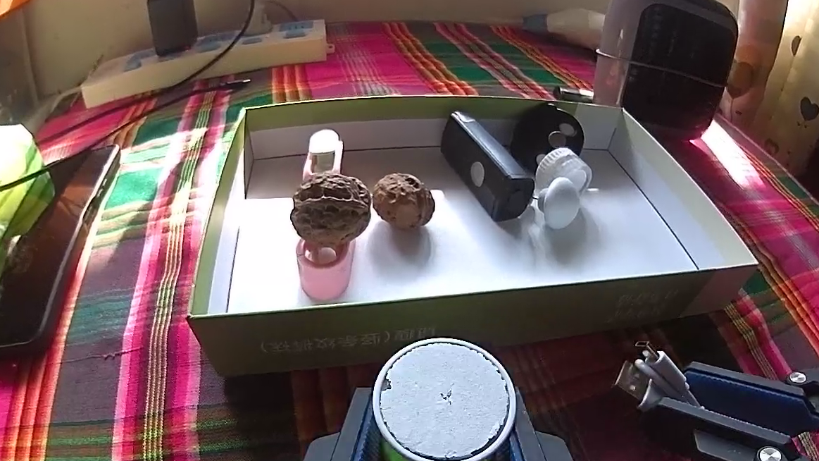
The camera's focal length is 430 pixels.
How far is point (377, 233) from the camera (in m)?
0.201
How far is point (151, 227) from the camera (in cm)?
19.3
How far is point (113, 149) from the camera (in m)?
0.219
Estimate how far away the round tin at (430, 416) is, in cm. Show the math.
Actual size ~ 3.3 cm
Edges: (377, 427), (516, 399)
Size in the image = sqrt((516 - 377)**2 + (427 - 399)**2) = 142 px
Depth = focal length * actual size / size in the image = 430 * 3.3 / 142 = 10.0 cm
